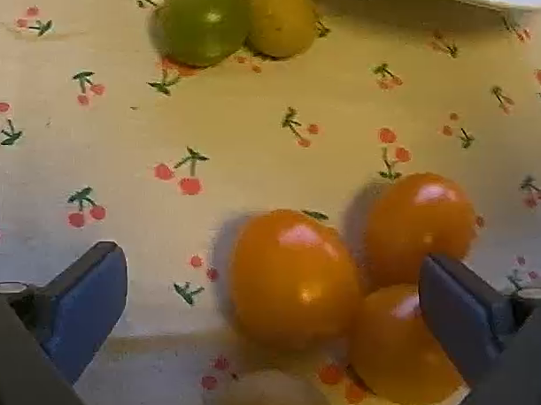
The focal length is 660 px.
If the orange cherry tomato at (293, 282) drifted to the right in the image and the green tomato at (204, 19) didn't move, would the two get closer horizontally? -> no
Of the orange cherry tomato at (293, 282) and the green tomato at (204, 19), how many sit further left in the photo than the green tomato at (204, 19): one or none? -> none
